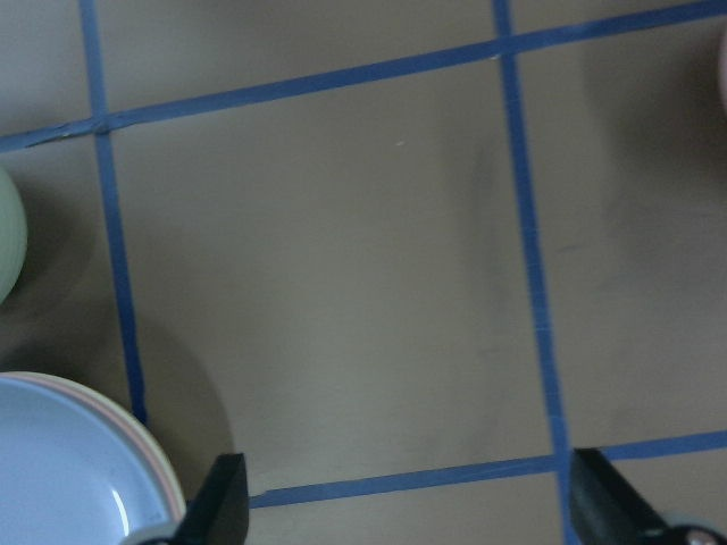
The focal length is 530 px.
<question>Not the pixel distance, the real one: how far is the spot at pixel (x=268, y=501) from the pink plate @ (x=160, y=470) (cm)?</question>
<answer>6.7</answer>
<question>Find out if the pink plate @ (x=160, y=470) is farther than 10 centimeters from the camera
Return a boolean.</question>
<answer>true</answer>
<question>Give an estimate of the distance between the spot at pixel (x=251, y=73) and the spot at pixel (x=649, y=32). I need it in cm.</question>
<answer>22.9</answer>
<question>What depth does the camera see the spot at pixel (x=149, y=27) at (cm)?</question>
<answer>32.0</answer>
